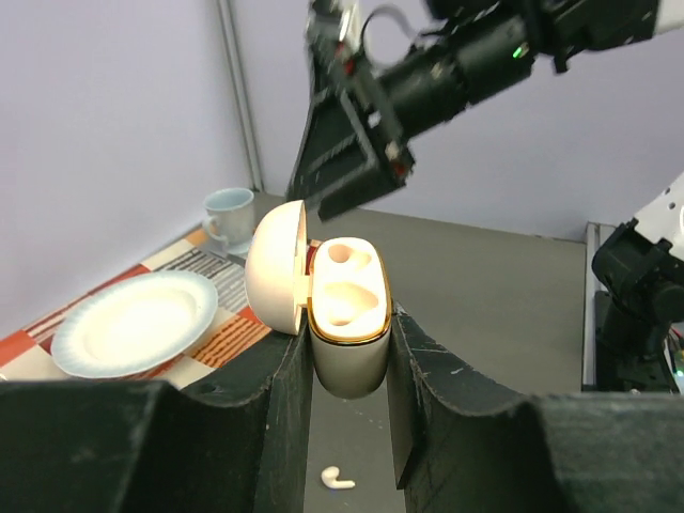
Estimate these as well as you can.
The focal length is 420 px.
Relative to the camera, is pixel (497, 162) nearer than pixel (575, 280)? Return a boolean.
False
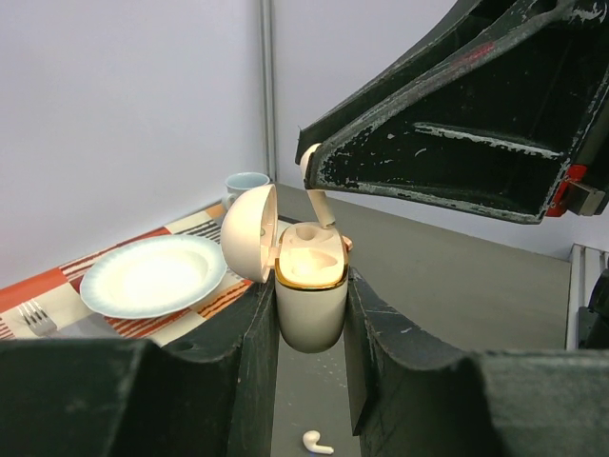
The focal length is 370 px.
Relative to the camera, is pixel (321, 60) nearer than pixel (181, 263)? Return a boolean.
False
